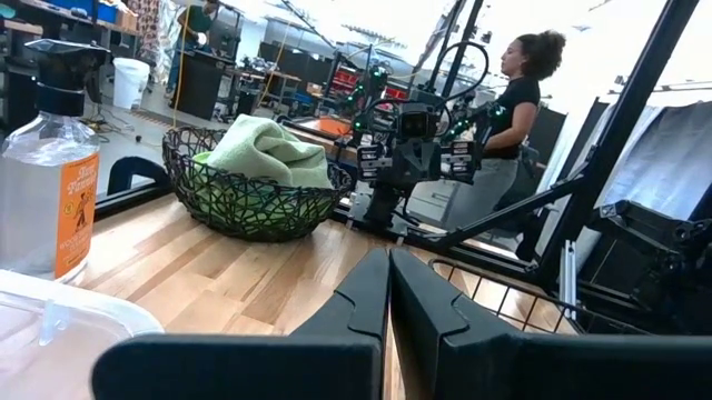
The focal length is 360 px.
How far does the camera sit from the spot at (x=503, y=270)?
75.6 centimeters

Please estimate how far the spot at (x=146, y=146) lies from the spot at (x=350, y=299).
417.9 centimeters

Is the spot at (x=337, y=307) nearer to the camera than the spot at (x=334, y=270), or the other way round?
the spot at (x=337, y=307)

